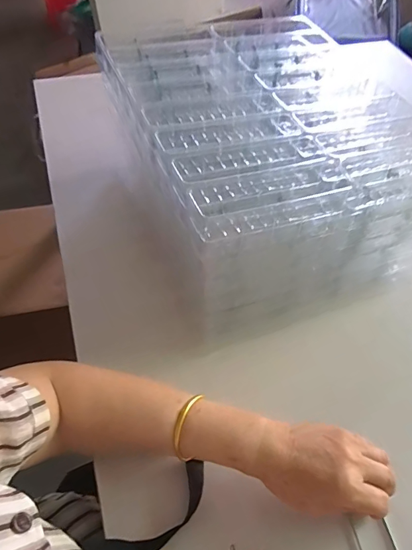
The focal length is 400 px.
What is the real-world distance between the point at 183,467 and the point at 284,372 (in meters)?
0.170

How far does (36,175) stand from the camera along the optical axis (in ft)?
7.003

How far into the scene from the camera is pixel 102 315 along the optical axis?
0.611m

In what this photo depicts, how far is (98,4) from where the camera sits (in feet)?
6.323

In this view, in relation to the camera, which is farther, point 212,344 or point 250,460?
point 212,344

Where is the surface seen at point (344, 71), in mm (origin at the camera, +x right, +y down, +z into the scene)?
(296, -411, 894)

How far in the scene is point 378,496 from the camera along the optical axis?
0.325 m

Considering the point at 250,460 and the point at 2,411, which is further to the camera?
the point at 250,460

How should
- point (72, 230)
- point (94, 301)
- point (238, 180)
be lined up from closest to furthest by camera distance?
1. point (238, 180)
2. point (94, 301)
3. point (72, 230)

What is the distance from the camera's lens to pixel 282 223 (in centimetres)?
41.9

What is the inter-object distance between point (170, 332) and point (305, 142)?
11.44 inches

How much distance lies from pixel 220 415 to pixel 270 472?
2.73 inches

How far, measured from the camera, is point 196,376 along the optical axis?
508 mm

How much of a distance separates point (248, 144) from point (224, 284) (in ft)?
0.578

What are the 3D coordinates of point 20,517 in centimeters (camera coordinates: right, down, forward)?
(-11.9, 16.0, 25.1)

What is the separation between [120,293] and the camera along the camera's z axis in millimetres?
631

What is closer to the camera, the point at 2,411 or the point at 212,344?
the point at 2,411

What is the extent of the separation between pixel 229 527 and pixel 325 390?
19.7 cm

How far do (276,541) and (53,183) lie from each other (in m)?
0.669

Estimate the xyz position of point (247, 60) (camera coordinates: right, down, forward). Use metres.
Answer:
(0.065, -0.292, 0.622)

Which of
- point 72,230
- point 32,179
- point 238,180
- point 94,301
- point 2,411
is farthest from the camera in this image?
point 32,179

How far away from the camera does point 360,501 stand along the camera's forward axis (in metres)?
0.318

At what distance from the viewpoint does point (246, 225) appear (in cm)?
40.5
